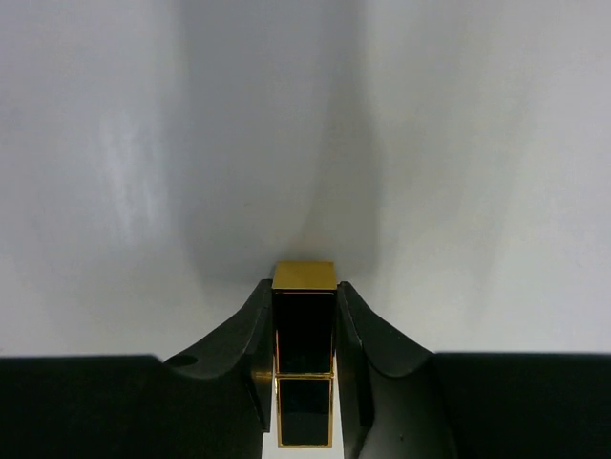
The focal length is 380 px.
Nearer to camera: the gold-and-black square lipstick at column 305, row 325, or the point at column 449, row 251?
The gold-and-black square lipstick at column 305, row 325.

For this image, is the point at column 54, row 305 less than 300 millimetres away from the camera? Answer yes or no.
Yes.

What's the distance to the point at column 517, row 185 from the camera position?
Approximately 144 millimetres.

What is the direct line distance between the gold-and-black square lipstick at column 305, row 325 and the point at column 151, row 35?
Approximately 106 millimetres.

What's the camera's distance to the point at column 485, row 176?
Approximately 142 millimetres.

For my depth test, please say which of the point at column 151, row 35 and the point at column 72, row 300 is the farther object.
The point at column 72, row 300.

